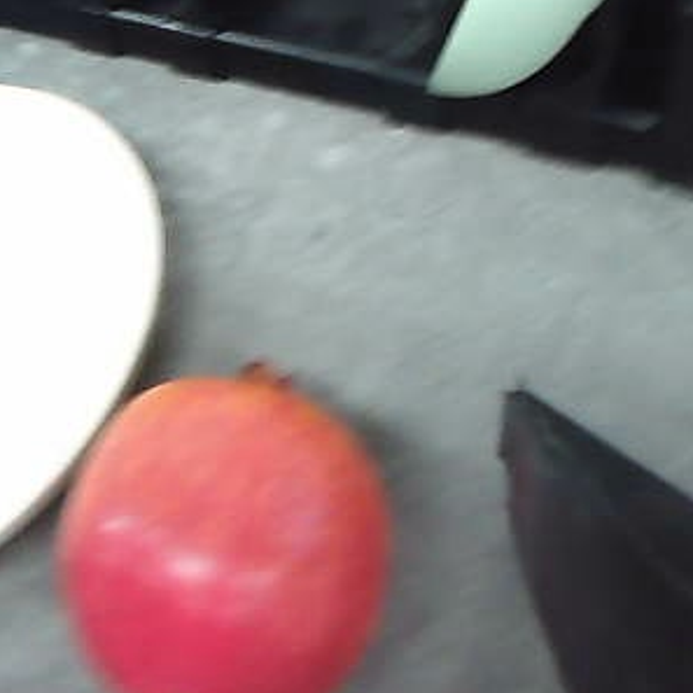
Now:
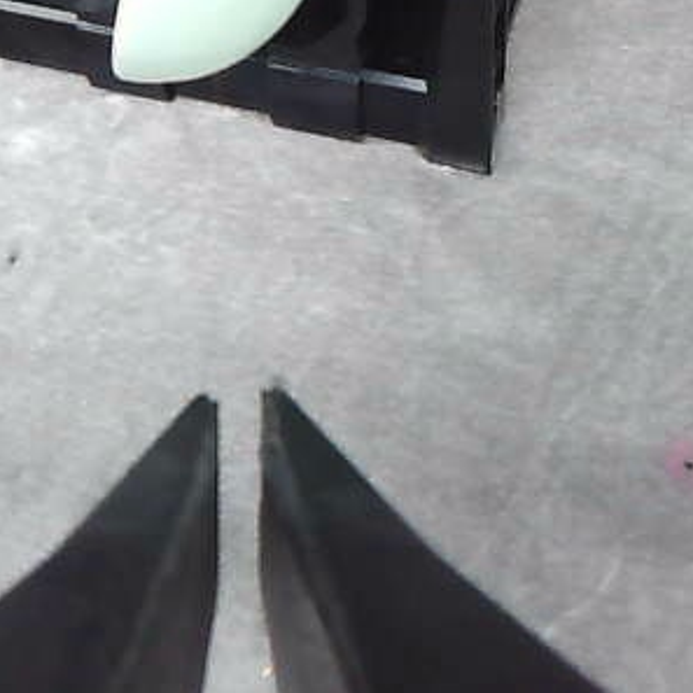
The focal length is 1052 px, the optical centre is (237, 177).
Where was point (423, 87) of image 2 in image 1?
[650, 123]
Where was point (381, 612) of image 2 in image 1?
on the gripper
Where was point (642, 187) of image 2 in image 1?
out of view
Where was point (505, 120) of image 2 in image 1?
out of view
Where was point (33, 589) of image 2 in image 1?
on the gripper
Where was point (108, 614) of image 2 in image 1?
on the gripper
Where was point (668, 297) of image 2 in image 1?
out of view
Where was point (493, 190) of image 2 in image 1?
out of view
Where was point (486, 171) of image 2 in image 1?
out of view
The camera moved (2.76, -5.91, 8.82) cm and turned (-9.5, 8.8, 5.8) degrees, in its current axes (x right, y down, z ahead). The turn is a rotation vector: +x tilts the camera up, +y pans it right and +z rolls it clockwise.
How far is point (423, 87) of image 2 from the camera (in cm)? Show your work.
In image 1: (650, 123)
Lens distortion: small
Without the rotation = (650, 123) rotated by (9.5, -8.8, -5.8) degrees = (465, -81)
Disparity in y = -81 - 87 = -168 px
Pixels from centre = -81 - 177 = -258 px
Depth = (focal length · move down - pixels from centre · move ahead) / disparity = (1052 · (-5.91) - (-258) · 8.82) / (-168) = (-6217.32 - (-2275.56)) / (-168) = -3941.76 / (-168) = 23.5 cm
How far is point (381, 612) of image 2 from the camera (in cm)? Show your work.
In image 1: it moves with the camera, so can't triangulate
Depth by eye ≈ 7.8 cm
